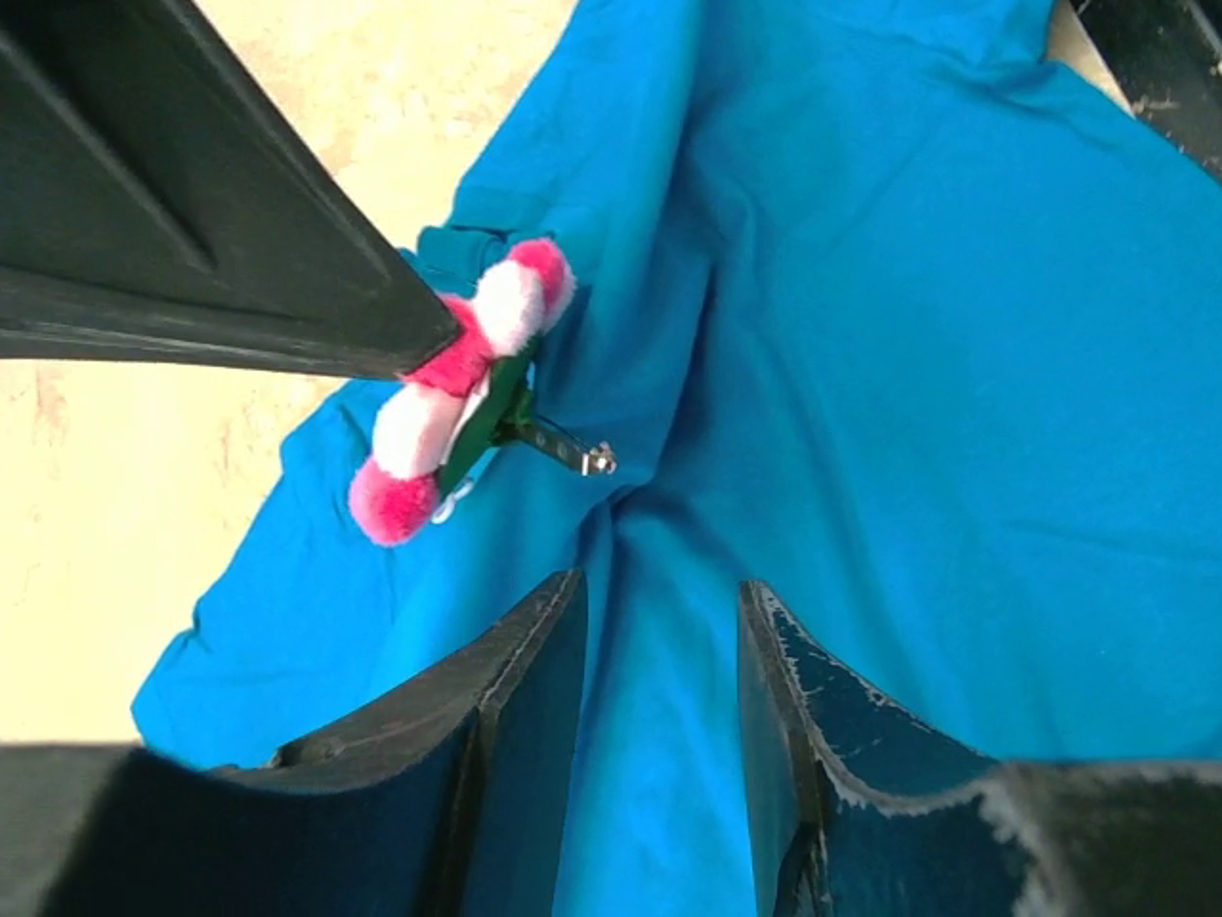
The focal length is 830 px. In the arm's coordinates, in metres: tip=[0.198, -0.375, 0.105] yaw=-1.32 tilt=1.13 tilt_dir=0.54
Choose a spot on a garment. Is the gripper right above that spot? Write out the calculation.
Garment: pixel (991, 402)
Spot straight below the gripper: (850, 612)
Offset right in the picture ≈ 0.042 m
Offset up in the picture ≈ 0.053 m
Picture right, in the arm's axes = (cos(yaw), sin(yaw)) = (cos(-1.32), sin(-1.32)) = (0.248, -0.969)
Picture up, in the arm's axes = (-sin(yaw), cos(yaw)) = (0.969, 0.248)
Move = offset right × picture right + offset up × picture up = 0.042 × (0.248, -0.969) + 0.053 × (0.969, 0.248) = (0.062, -0.028) m
Target = tip + move = (0.198, -0.375) + (0.062, -0.028) = (0.260, -0.403) m
Distance to move = √(0.062² + (-0.028)²) = 0.068 m
Lined up (within 0.02 m)? 0.068 ≥ 0.02, so no
